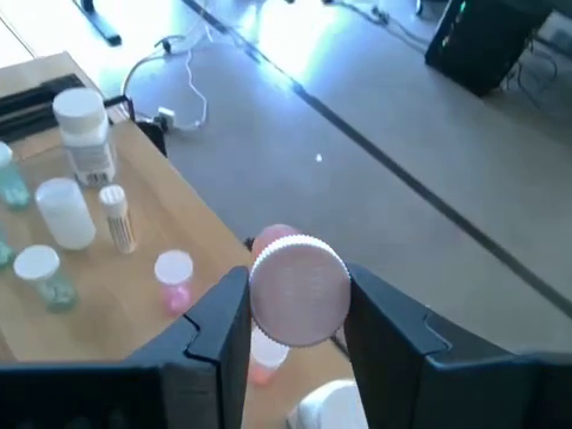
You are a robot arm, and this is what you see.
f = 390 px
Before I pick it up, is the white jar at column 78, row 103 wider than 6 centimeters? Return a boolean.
False
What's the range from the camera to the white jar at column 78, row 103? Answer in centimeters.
Roughly 32.3 centimeters.
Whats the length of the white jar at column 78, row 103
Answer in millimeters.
Roughly 88 millimeters.
